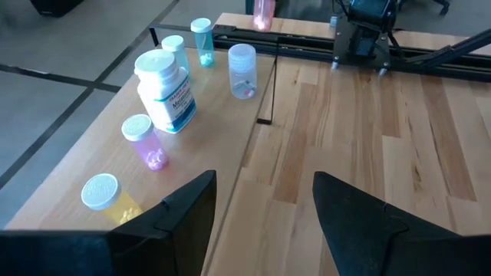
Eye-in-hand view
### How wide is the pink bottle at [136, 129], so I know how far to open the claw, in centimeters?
It measures about 2.1 centimeters.

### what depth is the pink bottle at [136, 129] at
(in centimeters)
Close to 21.7 centimeters.

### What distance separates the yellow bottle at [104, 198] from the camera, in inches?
The camera is 7.0 inches from the yellow bottle at [104, 198].

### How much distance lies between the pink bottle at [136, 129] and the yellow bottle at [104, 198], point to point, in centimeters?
Just about 6.5 centimeters.

